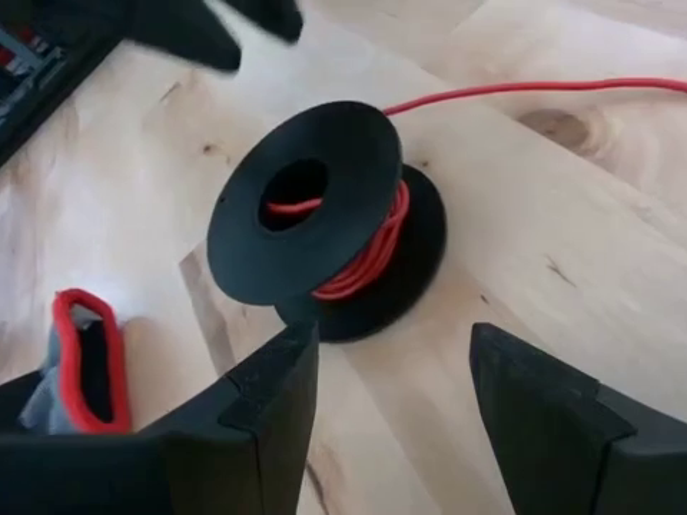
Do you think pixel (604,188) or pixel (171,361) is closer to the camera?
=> Pixel (604,188)
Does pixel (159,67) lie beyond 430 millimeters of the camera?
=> Nope
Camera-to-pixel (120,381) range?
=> 186 millimeters
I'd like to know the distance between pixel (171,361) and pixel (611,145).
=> 166 millimeters
